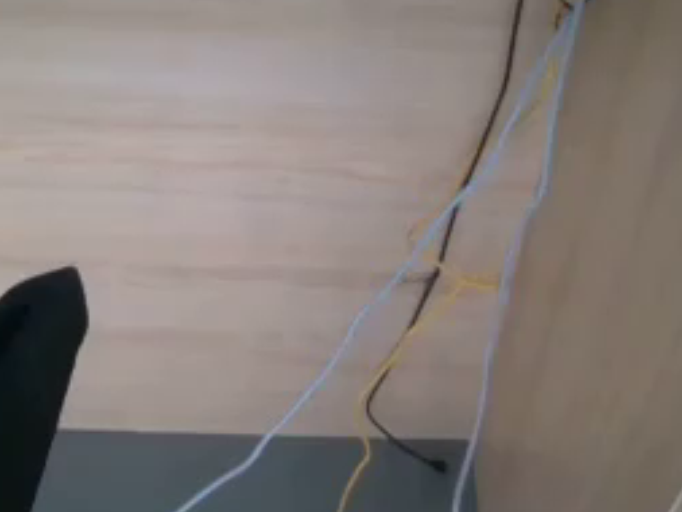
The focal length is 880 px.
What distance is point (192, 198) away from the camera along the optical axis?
95.8 cm

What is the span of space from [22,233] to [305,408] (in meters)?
0.408

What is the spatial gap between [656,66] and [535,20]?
0.198m

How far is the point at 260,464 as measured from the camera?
1.168m

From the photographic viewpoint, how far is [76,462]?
117.0cm

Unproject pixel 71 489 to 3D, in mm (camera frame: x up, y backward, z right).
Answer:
(-297, -1143, -338)

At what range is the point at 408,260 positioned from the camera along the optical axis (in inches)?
39.37

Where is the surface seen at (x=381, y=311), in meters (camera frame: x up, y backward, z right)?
(-0.067, -1.050, 0.048)

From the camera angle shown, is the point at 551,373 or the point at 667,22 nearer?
the point at 667,22

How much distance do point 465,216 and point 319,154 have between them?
166 mm

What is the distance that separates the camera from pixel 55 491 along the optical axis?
1155 millimetres

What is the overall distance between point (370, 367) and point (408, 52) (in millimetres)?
424

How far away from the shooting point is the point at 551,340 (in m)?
0.848

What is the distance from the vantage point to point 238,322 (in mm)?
1071

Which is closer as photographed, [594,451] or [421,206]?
[594,451]

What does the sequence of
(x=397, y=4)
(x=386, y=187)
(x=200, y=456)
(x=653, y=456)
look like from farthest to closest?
(x=200, y=456)
(x=386, y=187)
(x=397, y=4)
(x=653, y=456)

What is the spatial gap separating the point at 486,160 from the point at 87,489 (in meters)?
0.650

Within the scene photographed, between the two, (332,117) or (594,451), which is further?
(332,117)

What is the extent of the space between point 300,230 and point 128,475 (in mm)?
422

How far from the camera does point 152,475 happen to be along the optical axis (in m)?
1.157

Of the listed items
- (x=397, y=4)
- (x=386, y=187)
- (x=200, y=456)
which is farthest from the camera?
(x=200, y=456)

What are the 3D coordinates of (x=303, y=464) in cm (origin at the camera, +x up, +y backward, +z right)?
(-27.4, -116.9, -4.7)

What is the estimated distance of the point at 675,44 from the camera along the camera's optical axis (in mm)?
603
